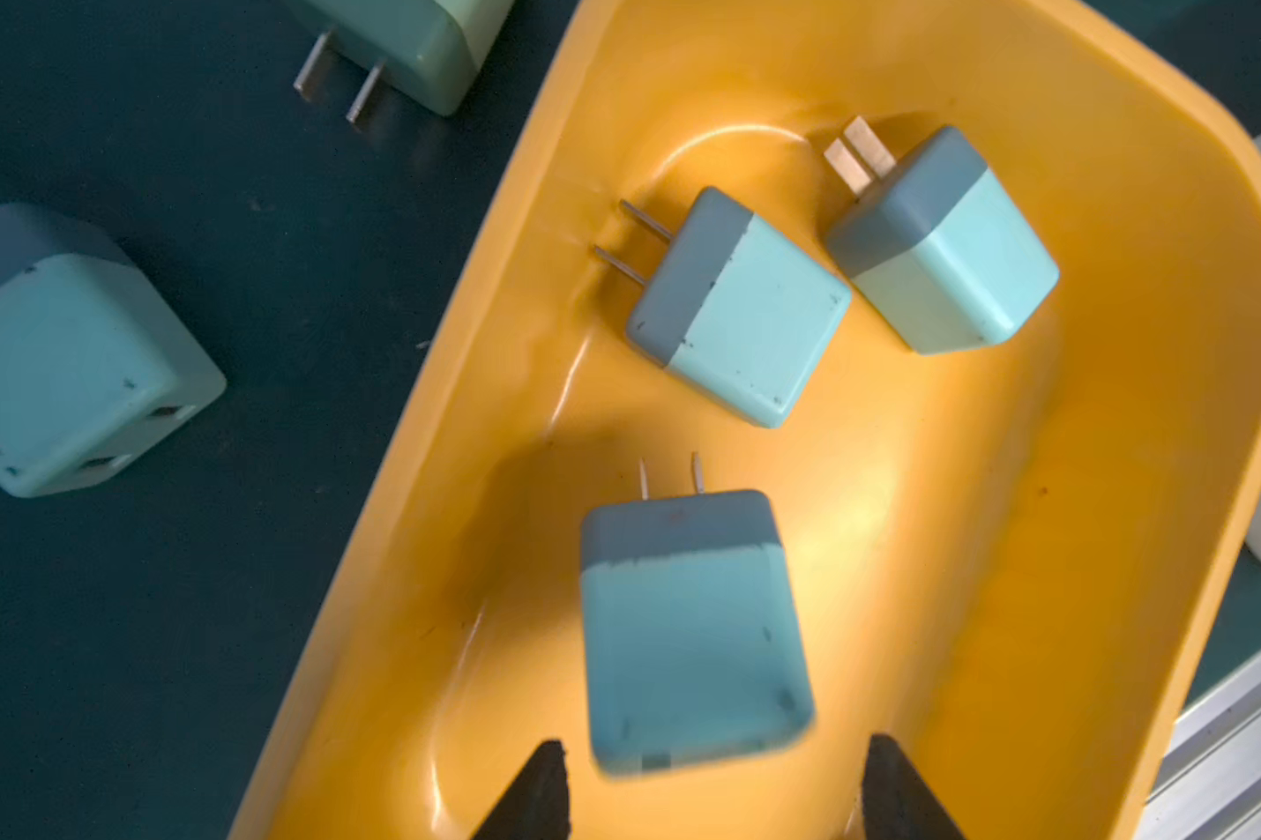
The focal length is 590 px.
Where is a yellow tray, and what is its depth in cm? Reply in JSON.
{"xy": [1164, 296], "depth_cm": 14.5}
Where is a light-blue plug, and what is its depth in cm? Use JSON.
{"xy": [687, 624], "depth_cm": 10.3}
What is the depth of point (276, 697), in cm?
15.4
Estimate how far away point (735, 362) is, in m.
0.139
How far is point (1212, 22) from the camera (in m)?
0.190
